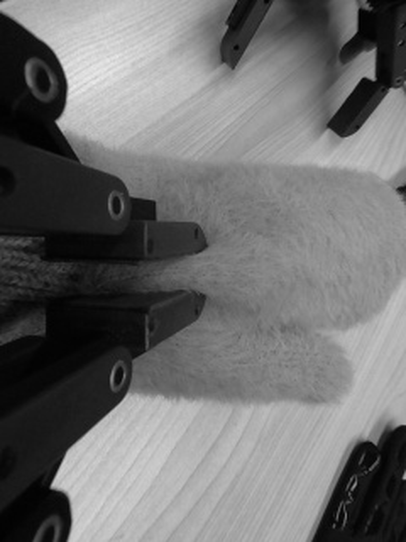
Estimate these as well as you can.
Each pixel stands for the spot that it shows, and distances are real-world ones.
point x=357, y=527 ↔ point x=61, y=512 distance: 254 mm
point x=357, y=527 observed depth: 246 mm
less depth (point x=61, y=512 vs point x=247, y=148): point x=61, y=512
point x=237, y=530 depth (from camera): 217 mm
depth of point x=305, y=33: 248 mm
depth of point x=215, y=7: 212 mm
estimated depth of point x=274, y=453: 230 mm
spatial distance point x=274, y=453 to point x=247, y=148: 185 mm
